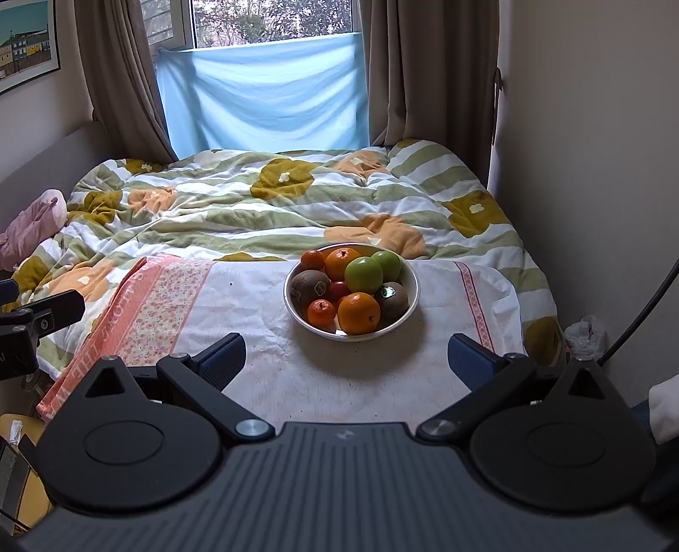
Query: What's the depth of the bed at <296, 204> in this frame in meters? Leave out the unit.
Result: 1.056
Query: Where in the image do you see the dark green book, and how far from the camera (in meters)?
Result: not in the image
Query: Answer this for the image: the white cloth at <254, 297> closer to the camera than the point at <112, 216>?
Result: yes
Query: Can you see a white bowl?
Result: yes
Query: Please tell me the depth of the point at <593, 198> as seen from the camera. Give it in meters. Leave out the unit.
Result: 0.700
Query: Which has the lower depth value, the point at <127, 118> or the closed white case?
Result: can't see any closed white case
